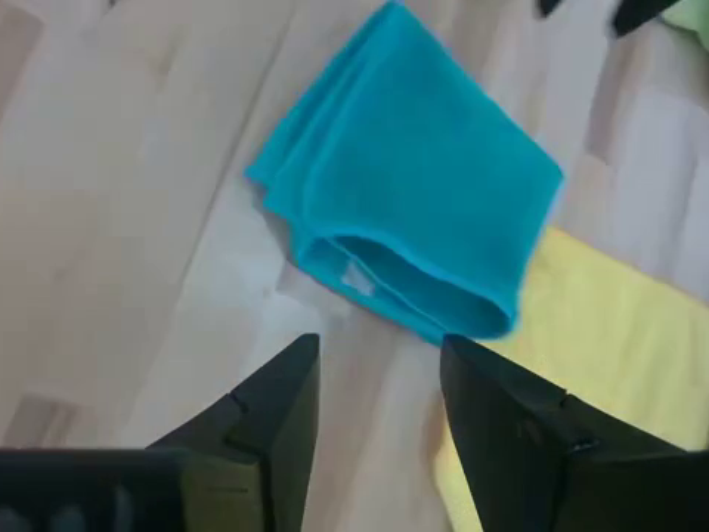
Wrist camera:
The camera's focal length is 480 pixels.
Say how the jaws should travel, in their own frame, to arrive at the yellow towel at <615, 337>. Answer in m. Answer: 0.197 m right, 0.116 m down and 0.218 m forward
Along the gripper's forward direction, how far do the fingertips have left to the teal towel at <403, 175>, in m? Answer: 0.169 m
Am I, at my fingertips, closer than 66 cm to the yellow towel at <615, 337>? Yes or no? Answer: yes
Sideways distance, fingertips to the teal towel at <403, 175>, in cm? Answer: 2.7 cm right
